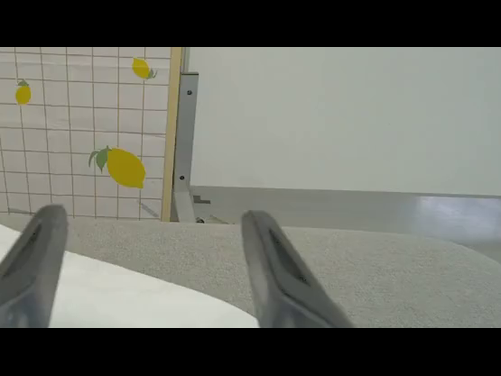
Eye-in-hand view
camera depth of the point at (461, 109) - 46 inches
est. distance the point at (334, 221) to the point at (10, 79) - 35 inches
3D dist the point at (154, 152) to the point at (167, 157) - 1 inch
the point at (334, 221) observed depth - 51 inches
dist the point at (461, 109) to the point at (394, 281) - 34 inches
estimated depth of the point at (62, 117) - 32 inches
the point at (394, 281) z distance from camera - 17 inches
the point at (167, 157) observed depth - 36 inches
